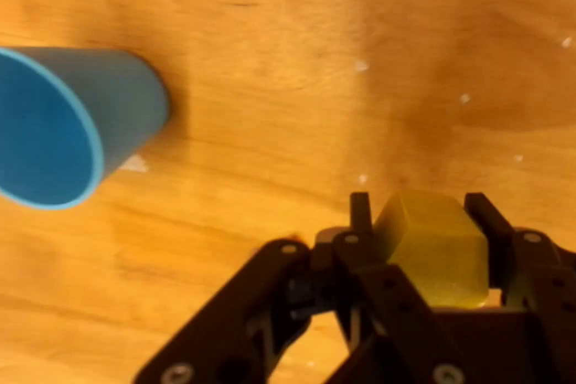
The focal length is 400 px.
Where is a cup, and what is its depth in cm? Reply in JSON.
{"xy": [82, 100], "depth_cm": 18.0}
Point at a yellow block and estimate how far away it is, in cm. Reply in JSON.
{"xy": [430, 239], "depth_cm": 13.8}
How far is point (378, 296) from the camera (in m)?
0.092
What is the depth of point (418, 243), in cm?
13.8
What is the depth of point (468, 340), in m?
0.088
